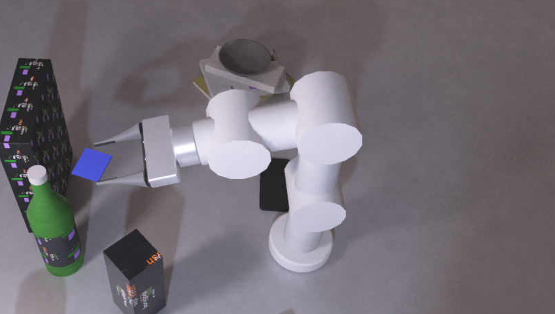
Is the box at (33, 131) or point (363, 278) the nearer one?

Going with the box at (33, 131).

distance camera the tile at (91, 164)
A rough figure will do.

The camera is 41 inches from the tile at (91, 164).

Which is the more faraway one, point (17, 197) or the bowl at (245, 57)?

The bowl at (245, 57), I'd say.

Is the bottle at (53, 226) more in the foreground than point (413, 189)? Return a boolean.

true

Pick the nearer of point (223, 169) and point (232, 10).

It looks like point (223, 169) is nearer.

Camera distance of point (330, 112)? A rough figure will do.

That's 37 inches.

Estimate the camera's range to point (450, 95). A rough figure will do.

67 inches, roughly.

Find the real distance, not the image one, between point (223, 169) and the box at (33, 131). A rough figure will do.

They're about 14 inches apart.

